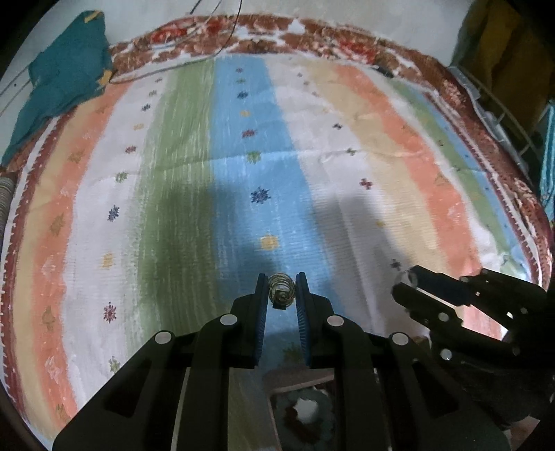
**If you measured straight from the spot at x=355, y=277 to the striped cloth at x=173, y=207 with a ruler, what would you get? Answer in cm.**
~21.9 cm

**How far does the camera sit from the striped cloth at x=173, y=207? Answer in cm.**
~22.2 cm

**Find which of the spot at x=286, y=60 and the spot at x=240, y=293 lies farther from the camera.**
the spot at x=286, y=60

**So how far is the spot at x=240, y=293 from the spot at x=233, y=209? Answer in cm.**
~9.4 cm

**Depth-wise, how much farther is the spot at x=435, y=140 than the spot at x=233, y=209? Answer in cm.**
~15.8 cm

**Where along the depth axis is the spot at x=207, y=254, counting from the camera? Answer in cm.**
~20.7 cm

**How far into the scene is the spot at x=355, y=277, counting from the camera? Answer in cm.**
~21.9 cm

